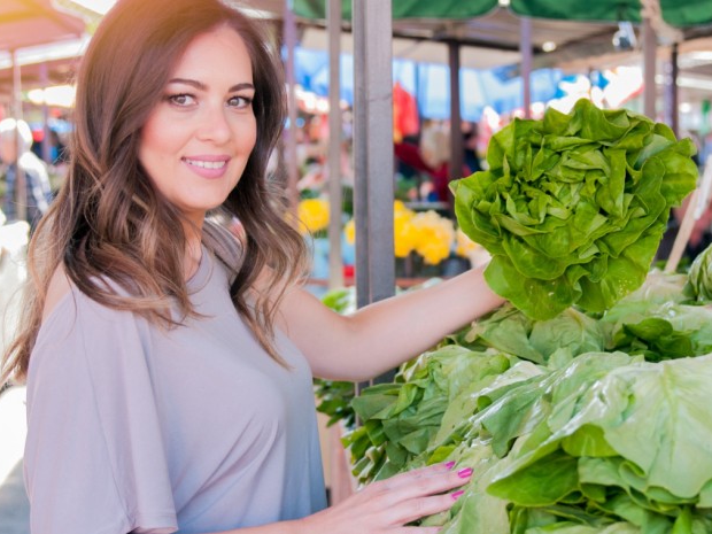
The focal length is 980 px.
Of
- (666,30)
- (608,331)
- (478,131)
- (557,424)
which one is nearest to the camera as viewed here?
(557,424)

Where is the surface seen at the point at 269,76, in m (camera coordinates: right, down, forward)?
(-0.18, -0.39, 2.02)

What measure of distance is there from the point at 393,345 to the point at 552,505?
39.4 inches

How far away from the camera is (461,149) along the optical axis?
29.0 ft

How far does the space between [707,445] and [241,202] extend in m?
1.28

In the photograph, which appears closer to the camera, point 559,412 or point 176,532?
point 559,412

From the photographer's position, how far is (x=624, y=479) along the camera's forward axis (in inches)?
41.4

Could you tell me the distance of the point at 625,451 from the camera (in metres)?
1.04

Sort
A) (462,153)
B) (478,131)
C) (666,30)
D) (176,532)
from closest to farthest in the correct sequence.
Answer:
(176,532) < (666,30) < (462,153) < (478,131)

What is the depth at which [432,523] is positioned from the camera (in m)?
1.50

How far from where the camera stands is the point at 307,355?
7.09 feet

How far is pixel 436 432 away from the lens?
1.80m

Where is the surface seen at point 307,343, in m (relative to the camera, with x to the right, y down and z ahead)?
(-0.11, 0.17, 2.15)

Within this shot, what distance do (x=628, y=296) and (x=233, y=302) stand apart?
3.23 feet

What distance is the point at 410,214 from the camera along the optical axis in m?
5.79

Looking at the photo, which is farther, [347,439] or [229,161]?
[347,439]

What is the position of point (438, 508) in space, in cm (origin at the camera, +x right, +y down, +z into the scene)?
(12, 36, 147)

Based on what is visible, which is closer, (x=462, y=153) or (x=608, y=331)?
(x=608, y=331)

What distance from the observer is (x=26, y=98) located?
580 inches

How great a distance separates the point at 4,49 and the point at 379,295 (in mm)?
7126

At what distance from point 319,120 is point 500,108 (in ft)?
7.70

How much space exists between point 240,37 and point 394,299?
0.66 m

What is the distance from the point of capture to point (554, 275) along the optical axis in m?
1.86
